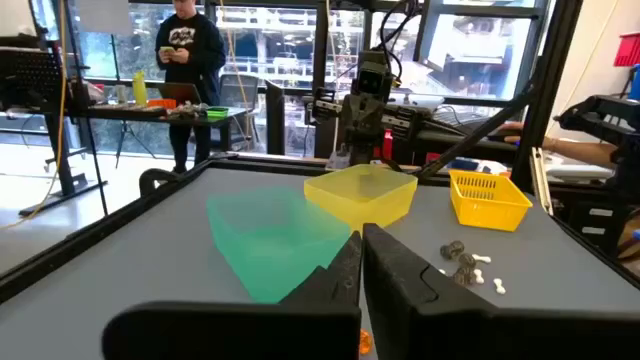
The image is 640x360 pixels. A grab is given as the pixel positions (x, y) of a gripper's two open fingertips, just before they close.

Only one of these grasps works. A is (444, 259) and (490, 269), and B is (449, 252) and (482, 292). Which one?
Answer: A

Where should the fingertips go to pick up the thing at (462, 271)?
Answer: [[448, 270], [482, 280]]

